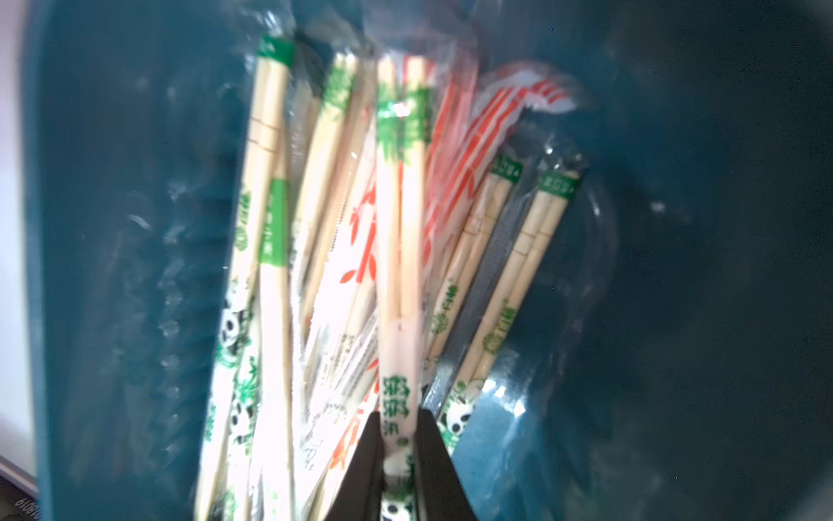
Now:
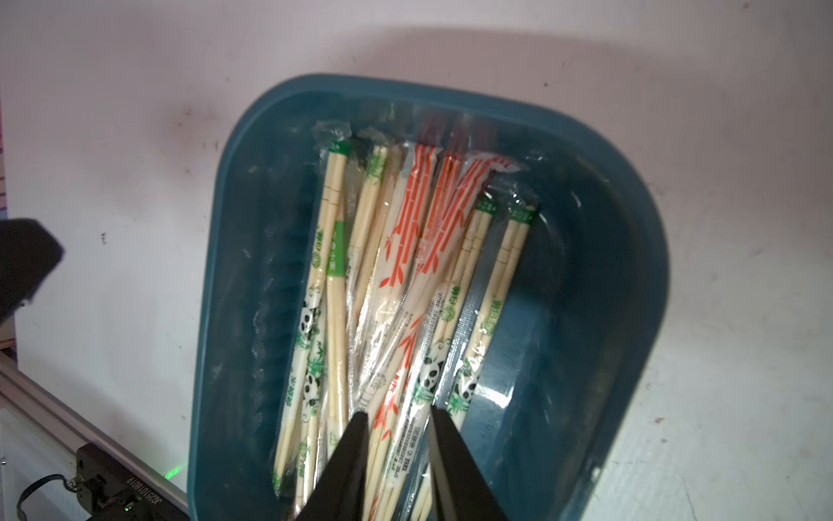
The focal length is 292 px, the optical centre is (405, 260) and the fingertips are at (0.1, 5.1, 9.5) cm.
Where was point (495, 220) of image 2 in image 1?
[516, 191]
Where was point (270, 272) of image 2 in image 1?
[180, 252]
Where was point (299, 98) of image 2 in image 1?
out of view
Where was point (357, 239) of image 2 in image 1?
[306, 209]
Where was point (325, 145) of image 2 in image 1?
[250, 45]
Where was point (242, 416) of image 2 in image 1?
[151, 446]
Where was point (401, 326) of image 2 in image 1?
[370, 342]
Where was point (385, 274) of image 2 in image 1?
[348, 264]
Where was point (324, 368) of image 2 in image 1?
[259, 393]
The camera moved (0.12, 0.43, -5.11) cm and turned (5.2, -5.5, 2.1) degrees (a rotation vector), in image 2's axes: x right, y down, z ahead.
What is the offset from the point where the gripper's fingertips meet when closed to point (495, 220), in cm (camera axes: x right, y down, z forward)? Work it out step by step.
Same point in image 1: (516, 191)
Lens distortion: small
Without the rotation = (516, 191) rotated by (-5.2, 5.5, -2.1) degrees = (545, 212)
Parallax in x = 545 - 495 = 50 px
Pixels from centre = 545 - 405 = 140 px
Depth = (focal length × move right - pixels from centre × move ahead) / parallax = (292 × 0.12 - 140 × (-5.11)) / 50 = (35.04 - (-715.4)) / 50 = 750.44 / 50 = 15.0 cm
Right of the camera ≈ 4.6 cm
Down from the camera ≈ -1.9 cm
Offset = (right, down, depth) - fingertips = (4.6, -1.9, 15.0) - (0.1, 5.1, 9.5) = (4.5, -7.0, 5.5) cm
Between the fingers? no
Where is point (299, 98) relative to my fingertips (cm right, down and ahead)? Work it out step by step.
Same point in image 1: out of view, so can't triangulate
Depth ≈ 10.8 cm
Right of the camera ≈ -3.9 cm
Down from the camera ≈ -5.6 cm
Offset = (right, down, depth) - fingertips = (-3.9, -5.6, 10.8) - (0.1, 5.1, 9.5) = (-4.0, -10.7, 1.3) cm
Between the fingers? no
